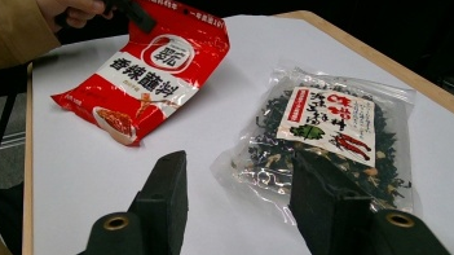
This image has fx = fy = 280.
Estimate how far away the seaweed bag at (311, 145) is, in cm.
30.1
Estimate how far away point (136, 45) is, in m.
0.408
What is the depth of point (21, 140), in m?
1.276
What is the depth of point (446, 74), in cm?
160.4
